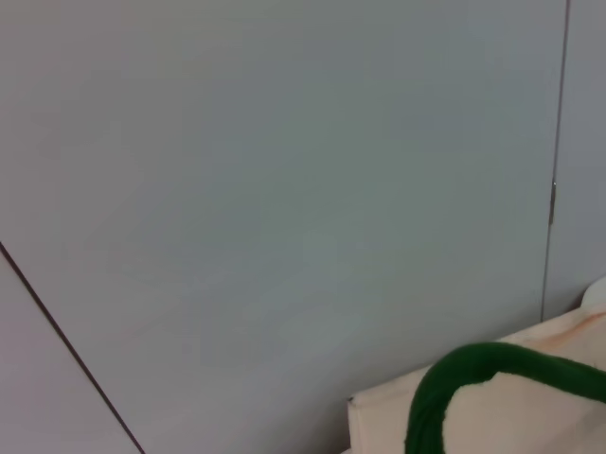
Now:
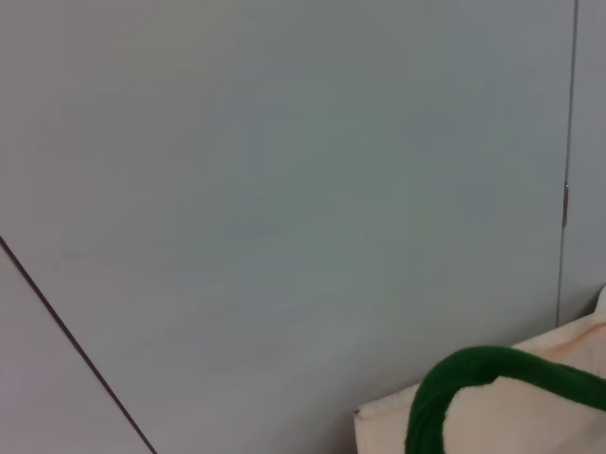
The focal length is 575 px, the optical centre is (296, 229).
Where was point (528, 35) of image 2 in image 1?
[519, 33]
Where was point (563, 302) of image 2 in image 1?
[548, 300]
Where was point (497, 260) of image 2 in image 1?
[484, 258]
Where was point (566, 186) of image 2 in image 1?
[553, 185]
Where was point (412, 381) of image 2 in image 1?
[399, 378]
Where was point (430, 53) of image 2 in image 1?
[422, 49]
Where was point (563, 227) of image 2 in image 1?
[550, 226]
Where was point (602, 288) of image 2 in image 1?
[587, 287]
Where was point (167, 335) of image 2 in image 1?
[154, 329]
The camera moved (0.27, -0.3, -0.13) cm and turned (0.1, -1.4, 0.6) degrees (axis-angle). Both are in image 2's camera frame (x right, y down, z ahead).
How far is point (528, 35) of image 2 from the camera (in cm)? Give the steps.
In image 1: (519, 33)
Lens distortion: small
Without the rotation = (519, 33) rotated by (-0.1, 1.4, -0.6) degrees = (533, 30)
Shift in x = 533 - 528 = 5 px, too small to triangulate
Depth ≈ 39.4 cm
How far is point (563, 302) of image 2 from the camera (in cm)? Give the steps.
In image 1: (548, 300)
Lens distortion: small
Without the rotation = (548, 300) rotated by (-0.1, 1.4, -0.6) degrees = (566, 299)
Shift in x = 566 - 563 = 3 px, too small to triangulate
Depth ≈ 57.7 cm
